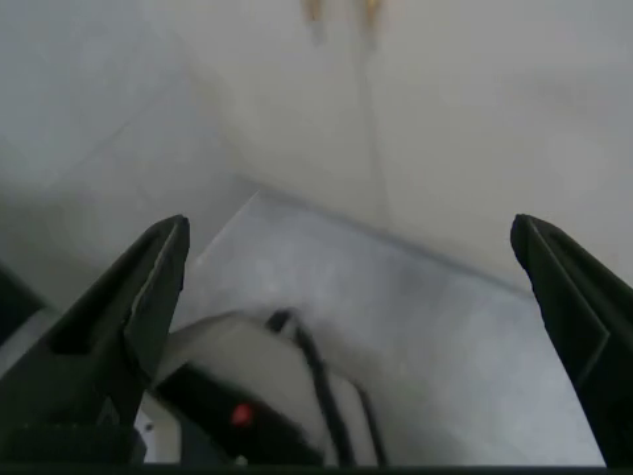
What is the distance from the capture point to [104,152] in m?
0.77

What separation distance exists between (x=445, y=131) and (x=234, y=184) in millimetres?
619

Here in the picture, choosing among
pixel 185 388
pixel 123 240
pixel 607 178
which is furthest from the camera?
pixel 123 240

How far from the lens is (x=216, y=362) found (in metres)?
0.65

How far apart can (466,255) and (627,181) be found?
301 millimetres

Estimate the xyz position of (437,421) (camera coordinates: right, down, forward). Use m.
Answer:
(0.210, 0.319, 0.738)

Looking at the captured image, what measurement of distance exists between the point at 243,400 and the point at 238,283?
1.474ft

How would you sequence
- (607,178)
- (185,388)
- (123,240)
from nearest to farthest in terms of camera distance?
(607,178)
(185,388)
(123,240)

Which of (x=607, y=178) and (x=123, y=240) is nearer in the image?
(x=607, y=178)

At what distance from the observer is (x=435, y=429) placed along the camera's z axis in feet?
2.41

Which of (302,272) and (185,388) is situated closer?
(185,388)

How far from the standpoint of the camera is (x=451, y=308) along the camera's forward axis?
82.7 centimetres

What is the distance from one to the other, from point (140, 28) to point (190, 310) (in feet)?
2.06

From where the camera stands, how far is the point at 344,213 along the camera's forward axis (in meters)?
0.87

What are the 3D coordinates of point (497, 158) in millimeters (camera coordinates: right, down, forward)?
(221, -95, 517)

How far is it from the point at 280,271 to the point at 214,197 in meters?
0.23

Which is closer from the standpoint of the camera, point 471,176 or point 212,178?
point 471,176

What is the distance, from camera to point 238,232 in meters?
1.10

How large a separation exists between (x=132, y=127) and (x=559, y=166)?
27.47 inches

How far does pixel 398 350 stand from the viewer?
0.82 metres

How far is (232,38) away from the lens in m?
0.64

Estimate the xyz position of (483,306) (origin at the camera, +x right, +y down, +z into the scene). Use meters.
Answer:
(0.318, 0.132, 0.808)

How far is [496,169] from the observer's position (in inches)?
20.92
